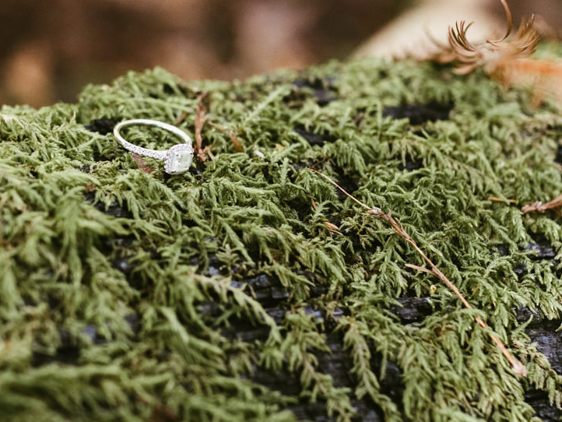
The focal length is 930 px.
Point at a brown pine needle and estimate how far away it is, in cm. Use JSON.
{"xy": [428, 268], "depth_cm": 22.0}
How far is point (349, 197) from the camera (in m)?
0.23
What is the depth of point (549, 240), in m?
0.23
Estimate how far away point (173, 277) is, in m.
0.20
